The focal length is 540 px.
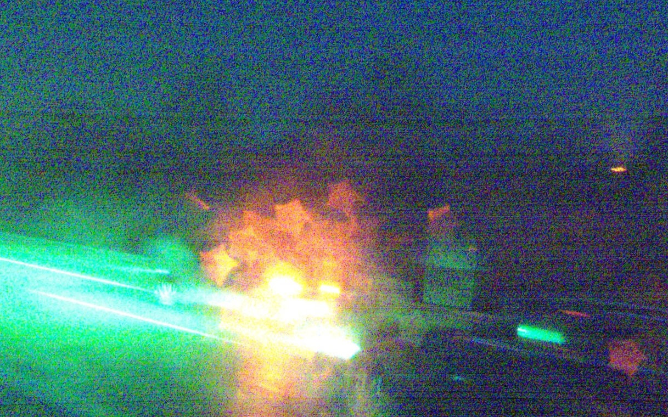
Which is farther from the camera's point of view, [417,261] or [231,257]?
[231,257]

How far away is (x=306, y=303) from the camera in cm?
1032

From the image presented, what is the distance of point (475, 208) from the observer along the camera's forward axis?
24552 mm

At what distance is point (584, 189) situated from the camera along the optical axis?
2037 centimetres

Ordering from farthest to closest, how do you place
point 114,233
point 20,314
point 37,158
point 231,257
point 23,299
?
point 37,158, point 114,233, point 231,257, point 23,299, point 20,314

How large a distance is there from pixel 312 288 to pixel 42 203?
33348 mm

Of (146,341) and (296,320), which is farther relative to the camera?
(296,320)

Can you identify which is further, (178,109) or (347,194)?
(178,109)

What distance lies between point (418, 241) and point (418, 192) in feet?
6.92

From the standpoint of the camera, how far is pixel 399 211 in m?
21.4

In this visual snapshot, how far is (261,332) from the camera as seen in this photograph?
1050 centimetres

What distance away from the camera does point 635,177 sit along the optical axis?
713 inches

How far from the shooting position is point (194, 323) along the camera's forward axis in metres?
10.2

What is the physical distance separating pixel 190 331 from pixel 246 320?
219cm

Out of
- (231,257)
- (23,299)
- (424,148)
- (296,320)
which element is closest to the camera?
(296,320)

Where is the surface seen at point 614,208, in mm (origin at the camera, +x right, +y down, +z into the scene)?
(11294, -45, 20725)

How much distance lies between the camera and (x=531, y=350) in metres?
4.03

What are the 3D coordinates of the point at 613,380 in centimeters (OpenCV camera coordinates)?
(196, 116, 350)

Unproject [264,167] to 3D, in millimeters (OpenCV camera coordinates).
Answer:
(-3815, -2149, 31661)

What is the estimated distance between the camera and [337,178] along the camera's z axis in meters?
23.7

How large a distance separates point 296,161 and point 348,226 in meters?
11.7

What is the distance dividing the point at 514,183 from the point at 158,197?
60.2ft

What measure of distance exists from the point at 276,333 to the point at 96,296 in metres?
4.82
